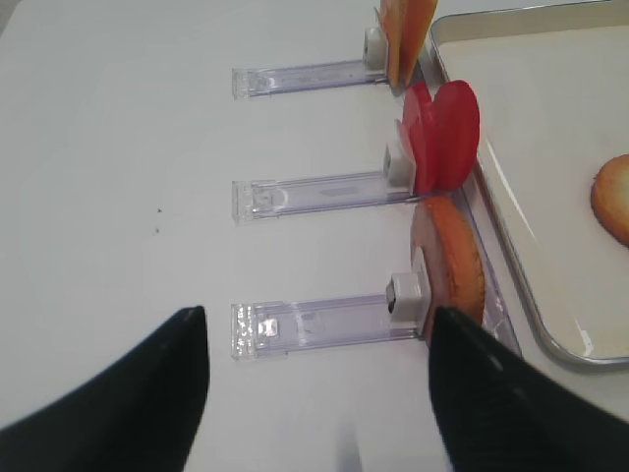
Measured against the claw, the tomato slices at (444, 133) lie right.
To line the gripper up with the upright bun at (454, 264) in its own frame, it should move 7.1 centimeters to the right and 4.3 centimeters down.
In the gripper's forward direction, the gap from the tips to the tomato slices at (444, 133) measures 22.6 centimeters.
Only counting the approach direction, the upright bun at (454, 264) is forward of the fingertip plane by 11.6 centimeters.
